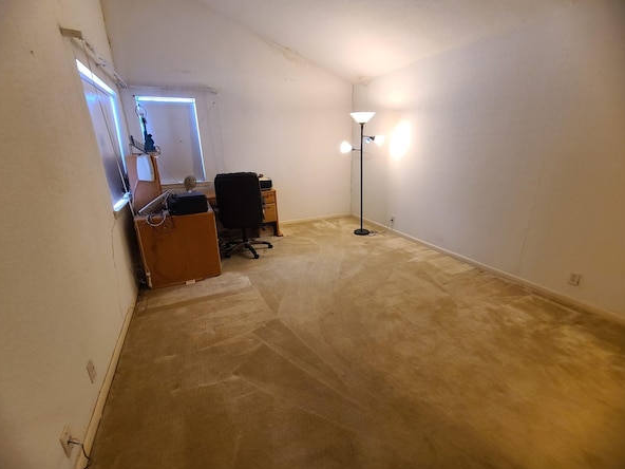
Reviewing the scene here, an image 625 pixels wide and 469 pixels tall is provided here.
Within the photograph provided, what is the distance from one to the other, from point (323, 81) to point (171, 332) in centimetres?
394

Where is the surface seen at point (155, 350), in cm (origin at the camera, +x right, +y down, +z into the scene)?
(-104, 77, 191)

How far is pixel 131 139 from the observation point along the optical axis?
2923 millimetres

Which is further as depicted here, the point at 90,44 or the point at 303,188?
the point at 303,188

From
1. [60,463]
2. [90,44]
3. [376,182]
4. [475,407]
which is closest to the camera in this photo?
[60,463]

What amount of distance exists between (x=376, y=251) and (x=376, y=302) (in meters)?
1.16

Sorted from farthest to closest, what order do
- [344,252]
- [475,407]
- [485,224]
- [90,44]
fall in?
[344,252] → [485,224] → [90,44] → [475,407]

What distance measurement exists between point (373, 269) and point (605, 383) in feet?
5.89

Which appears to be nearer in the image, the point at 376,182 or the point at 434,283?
the point at 434,283

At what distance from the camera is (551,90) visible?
2.15 metres

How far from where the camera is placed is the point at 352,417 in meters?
1.41

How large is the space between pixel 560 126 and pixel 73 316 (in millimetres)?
3394

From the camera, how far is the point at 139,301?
2.51 m

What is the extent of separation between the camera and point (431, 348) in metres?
1.86

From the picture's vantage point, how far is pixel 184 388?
1.61 metres

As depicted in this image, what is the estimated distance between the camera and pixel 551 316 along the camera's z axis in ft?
7.01

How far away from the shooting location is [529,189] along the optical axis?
7.93 feet

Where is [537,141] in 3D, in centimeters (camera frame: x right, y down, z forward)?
(188, -78, 229)

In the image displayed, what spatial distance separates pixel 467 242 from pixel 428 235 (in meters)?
0.55

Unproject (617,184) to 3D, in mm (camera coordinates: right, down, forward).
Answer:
(2126, -351, 1917)

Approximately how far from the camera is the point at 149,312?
2354mm

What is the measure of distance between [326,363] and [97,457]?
1155 mm

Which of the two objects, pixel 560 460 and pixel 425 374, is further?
pixel 425 374
